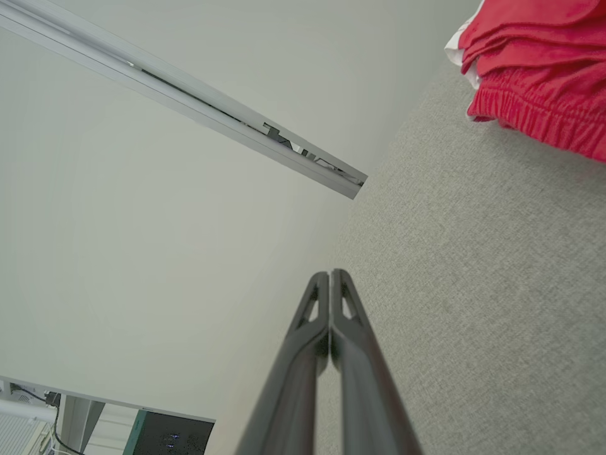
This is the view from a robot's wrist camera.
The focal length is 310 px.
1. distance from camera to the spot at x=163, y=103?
647 mm
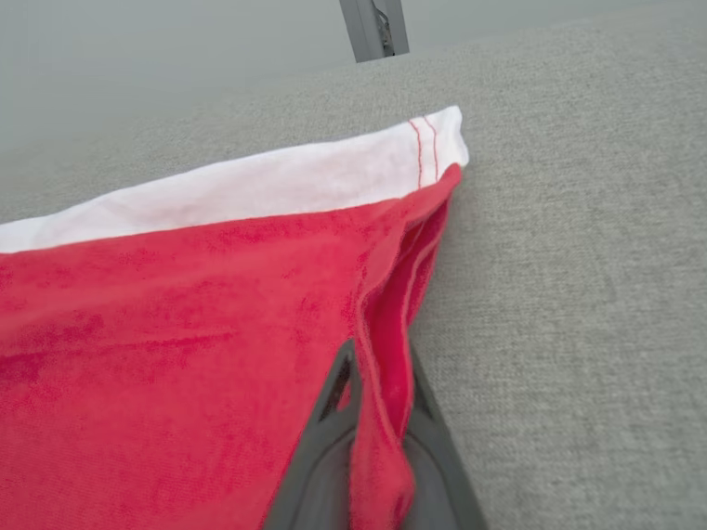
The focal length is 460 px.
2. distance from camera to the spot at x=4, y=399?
136 mm
